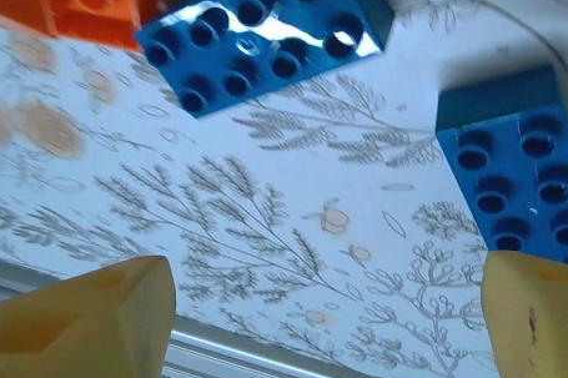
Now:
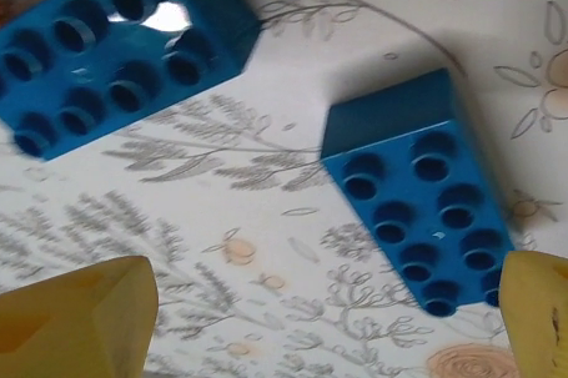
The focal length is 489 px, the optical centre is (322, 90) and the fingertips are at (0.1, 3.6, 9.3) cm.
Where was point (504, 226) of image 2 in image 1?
out of view
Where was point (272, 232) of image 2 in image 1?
[368, 205]
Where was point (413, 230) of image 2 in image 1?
[512, 203]
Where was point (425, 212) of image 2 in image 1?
[523, 188]
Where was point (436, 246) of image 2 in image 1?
[529, 221]
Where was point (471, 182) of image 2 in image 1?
out of view
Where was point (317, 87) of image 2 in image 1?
[434, 74]
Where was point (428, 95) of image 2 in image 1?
[536, 84]
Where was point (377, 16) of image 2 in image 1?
[495, 15]
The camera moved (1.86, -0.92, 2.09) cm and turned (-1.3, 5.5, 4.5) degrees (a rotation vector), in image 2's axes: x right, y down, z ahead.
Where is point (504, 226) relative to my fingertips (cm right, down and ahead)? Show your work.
Same point in image 1: out of view, so can't triangulate
Estimated depth ≈ 11.4 cm
Right of the camera = (x - centre x) × depth / focal length = (504 - 322) × 11.4 / 489 = 4.2 cm
Down from the camera = (y - centre y) × depth / focal length = (226 - 90) × 11.4 / 489 = 3.2 cm
From the fingertips = (right, down, depth) - fingertips = (4.2, 3.2, 11.4) - (0.1, 3.6, 9.3) = (4.1, -0.4, 2.1) cm
Between the fingers? no
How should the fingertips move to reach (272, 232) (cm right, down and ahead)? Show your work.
Same point in image 1: (368, 205)
Lens distortion: small
Without the rotation = (368, 205) rotated by (1.3, -5.5, -4.5) degrees = (329, 191)
Disparity in x = 329 - 272 = 57 px
Pixels from centre = 329 - 322 = 7 px
Depth = (focal length × move right - pixels from centre × move ahead) / disparity = (489 × 1.86 - 7 × 2.09) / 57 = (909.54 - 14.63) / 57 = 894.91 / 57 = 15.7 cm
Right of the camera = (x - centre x) × depth / focal length = (272 - 322) × 15.7 / 489 = -1.6 cm
Down from the camera = (y - centre y) × depth / focal length = (232 - 90) × 15.7 / 489 = 4.6 cm
From the fingertips = (right, down, depth) - fingertips = (-1.6, 4.6, 15.7) - (0.1, 3.6, 9.3) = (-1.7, 1.0, 6.4) cm
Between the fingers? no
